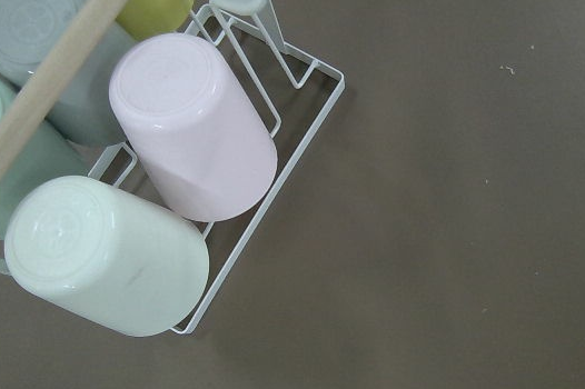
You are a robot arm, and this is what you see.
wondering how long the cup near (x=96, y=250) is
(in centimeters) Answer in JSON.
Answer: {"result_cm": 9.9}
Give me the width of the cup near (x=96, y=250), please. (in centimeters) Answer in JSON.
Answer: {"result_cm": 6.3}
